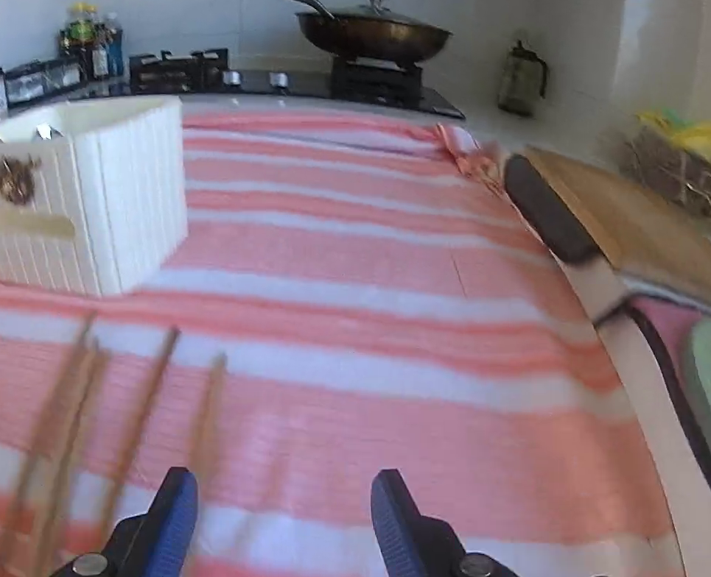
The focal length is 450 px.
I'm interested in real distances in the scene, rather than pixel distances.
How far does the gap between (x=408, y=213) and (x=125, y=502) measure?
0.382m

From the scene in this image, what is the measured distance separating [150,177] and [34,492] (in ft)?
0.726

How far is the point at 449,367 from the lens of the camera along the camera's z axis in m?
0.275

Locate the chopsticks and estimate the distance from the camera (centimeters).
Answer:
[69, 430], 18.9 centimeters

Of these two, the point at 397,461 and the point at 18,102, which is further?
the point at 18,102

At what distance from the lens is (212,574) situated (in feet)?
0.486

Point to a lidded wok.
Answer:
(371,33)

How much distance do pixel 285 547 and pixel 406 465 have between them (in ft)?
0.242

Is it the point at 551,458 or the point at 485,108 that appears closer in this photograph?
the point at 551,458

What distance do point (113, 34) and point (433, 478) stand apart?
1.330 m

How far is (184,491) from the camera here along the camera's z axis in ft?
0.314

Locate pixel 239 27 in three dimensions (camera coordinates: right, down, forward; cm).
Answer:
(-28.1, -73.4, 107.3)

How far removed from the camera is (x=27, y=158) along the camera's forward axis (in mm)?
230

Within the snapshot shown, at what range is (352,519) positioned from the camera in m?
0.182

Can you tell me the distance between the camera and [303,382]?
0.815 feet

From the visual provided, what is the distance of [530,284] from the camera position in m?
0.367

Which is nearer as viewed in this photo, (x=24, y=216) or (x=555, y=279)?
(x=24, y=216)

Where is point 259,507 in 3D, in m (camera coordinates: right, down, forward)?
(-0.040, 0.096, 0.179)

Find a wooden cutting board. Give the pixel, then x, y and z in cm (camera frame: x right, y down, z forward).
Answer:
(636,232), at (25.5, -6.0, 35.0)

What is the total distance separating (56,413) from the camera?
19.7 cm
